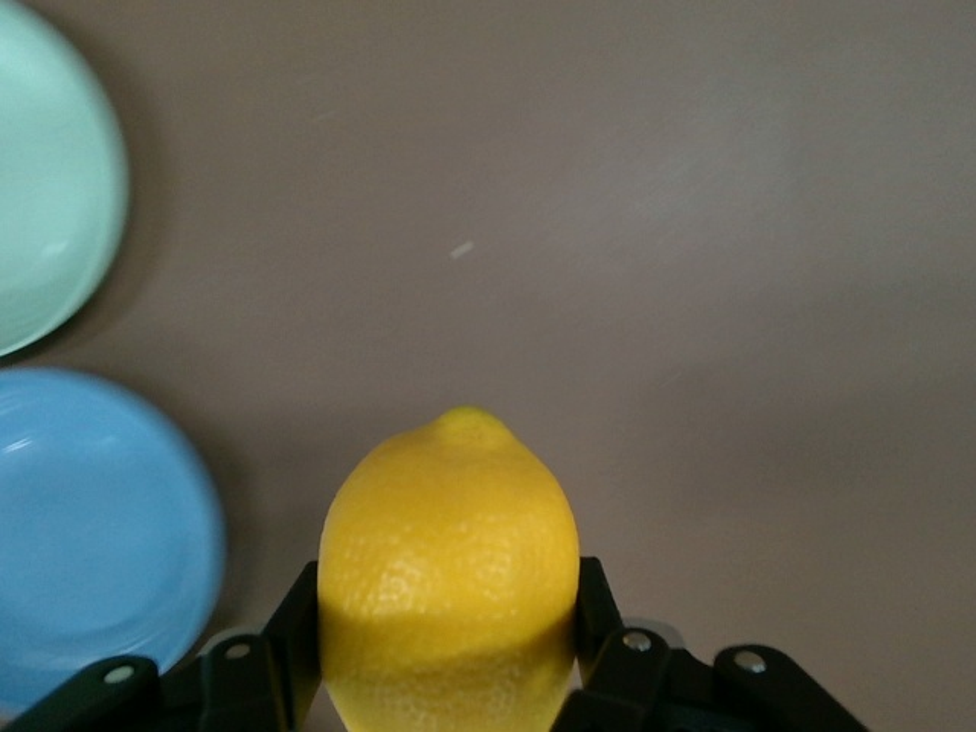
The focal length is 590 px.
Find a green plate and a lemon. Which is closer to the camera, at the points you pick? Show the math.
Green plate: at (63, 151), depth ≈ 32.3 cm
Lemon: at (449, 552), depth ≈ 11.6 cm
Depths: 11.6 < 32.3
Answer: lemon
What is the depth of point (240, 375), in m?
0.35
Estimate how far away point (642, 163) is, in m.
0.34
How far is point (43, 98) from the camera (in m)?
0.32
